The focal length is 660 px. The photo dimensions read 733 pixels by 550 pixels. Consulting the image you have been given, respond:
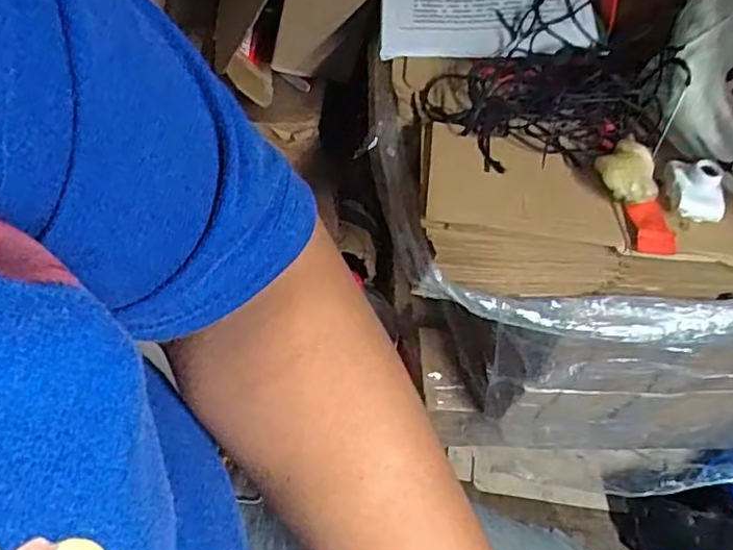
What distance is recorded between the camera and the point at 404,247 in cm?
43.1

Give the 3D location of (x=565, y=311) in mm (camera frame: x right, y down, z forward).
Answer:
(130, 24, 427)

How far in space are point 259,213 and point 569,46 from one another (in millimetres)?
323

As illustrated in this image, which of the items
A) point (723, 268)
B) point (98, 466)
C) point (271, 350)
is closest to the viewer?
point (98, 466)

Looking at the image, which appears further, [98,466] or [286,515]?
[286,515]

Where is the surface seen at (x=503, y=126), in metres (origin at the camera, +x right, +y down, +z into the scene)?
(0.092, -0.100, 0.440)

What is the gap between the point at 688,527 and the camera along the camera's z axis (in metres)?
0.700

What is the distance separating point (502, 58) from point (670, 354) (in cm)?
23.2

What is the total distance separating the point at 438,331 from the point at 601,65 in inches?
11.78

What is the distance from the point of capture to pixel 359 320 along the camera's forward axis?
0.251 metres

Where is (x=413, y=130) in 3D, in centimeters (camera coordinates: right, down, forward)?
(3.3, -10.0, 45.6)

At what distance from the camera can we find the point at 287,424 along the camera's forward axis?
0.242 metres

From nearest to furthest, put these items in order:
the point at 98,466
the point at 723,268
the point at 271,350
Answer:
the point at 98,466 → the point at 271,350 → the point at 723,268

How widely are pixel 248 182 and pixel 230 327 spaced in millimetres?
55

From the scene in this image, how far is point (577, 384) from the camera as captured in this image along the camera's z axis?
504 millimetres

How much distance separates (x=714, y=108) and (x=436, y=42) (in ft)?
0.629

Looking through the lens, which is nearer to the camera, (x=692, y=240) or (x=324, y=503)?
(x=324, y=503)

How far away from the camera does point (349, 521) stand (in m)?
0.243

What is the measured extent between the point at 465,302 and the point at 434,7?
0.231m

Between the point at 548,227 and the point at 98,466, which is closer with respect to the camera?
the point at 98,466

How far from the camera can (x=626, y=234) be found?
40.4 cm

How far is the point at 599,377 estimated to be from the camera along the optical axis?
0.492 metres

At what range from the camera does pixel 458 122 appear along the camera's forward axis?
44.7 cm
